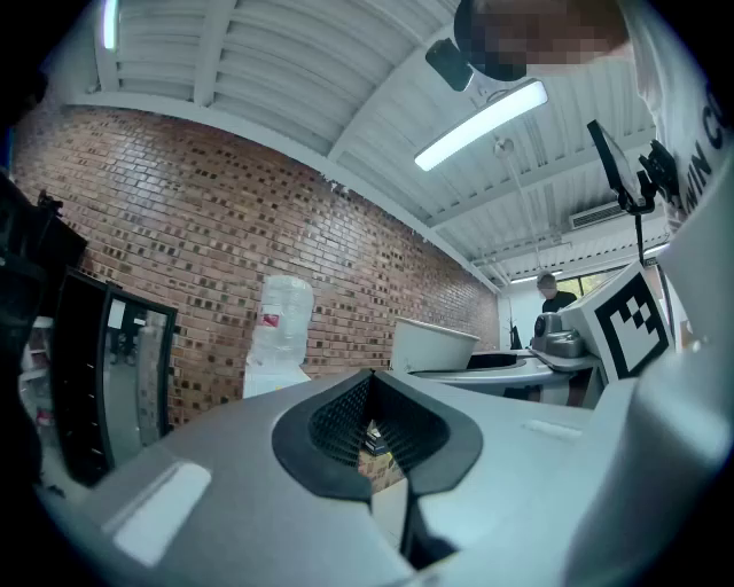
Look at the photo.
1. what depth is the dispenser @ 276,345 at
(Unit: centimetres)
64.9 cm
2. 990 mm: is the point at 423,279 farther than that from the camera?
Yep
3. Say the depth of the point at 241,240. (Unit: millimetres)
914 mm
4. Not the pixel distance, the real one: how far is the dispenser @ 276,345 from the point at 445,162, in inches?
87.4 in
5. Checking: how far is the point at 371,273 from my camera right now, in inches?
60.0 in
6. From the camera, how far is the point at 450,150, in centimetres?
110.5 cm
